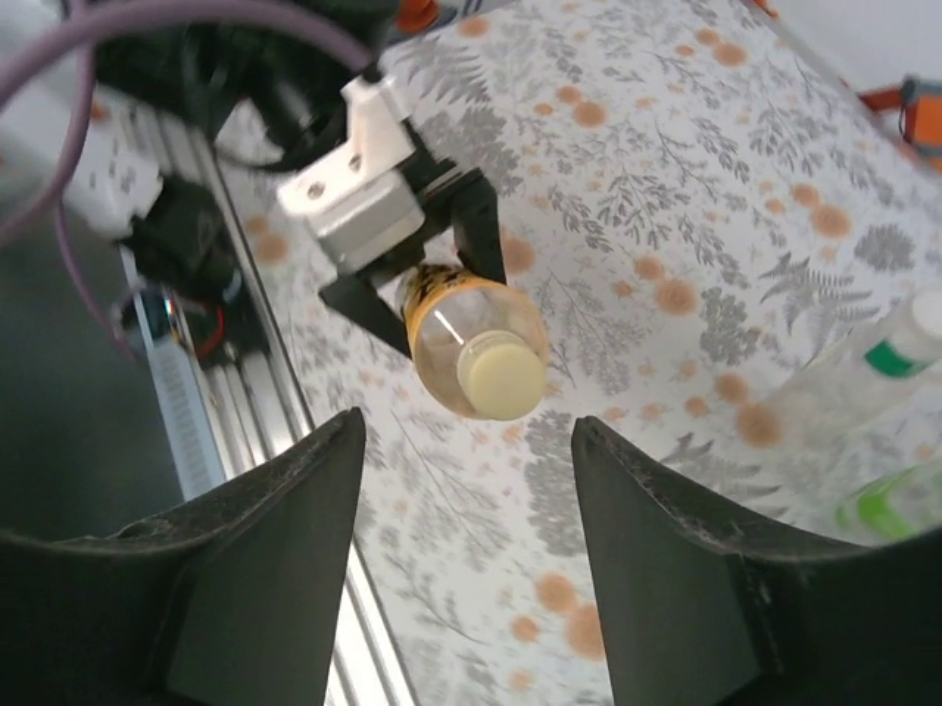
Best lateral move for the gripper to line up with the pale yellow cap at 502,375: right.
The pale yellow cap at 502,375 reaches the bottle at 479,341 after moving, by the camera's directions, 0.8 centimetres left, 1.2 centimetres up and 0.5 centimetres forward.
